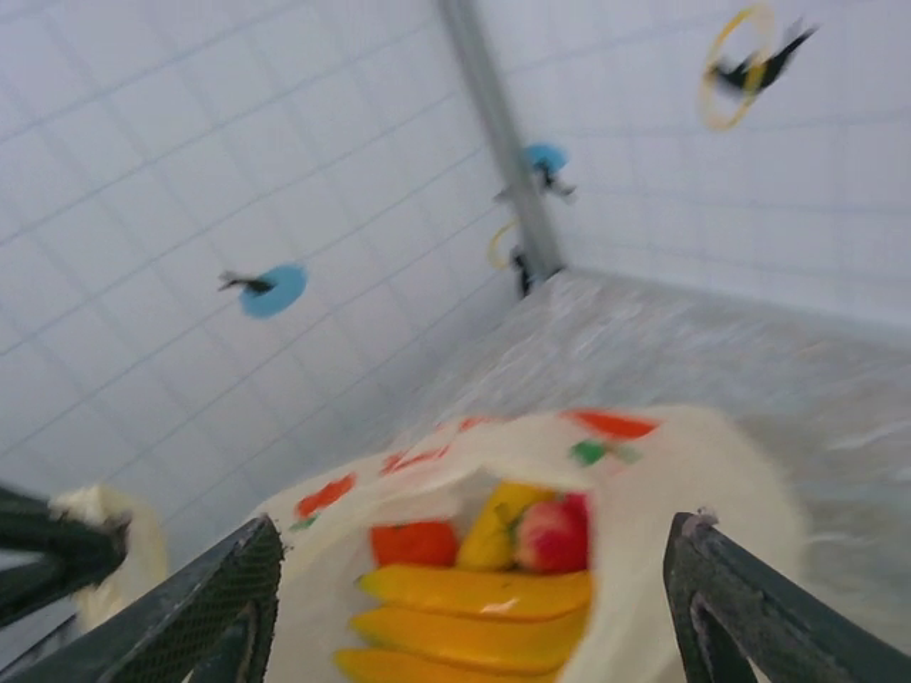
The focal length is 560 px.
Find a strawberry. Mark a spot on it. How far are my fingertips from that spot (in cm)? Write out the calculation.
Where the fingertips would meet: pixel (472, 545), depth ≈ 9.5 cm
Strawberry: pixel (551, 534), depth ≈ 39.9 cm
Forward = object depth - fingertip depth = 39.9 - 9.5 = 30.4 cm
Right of the fingertips ≈ 6.3 cm
Down from the fingertips ≈ 10.3 cm
Total distance = √(forward² + right² + down²) = √(30.4² + 6.3² + 10.3²) = 32.7 cm
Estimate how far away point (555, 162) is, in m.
0.744
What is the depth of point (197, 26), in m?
0.554
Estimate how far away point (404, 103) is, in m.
0.696
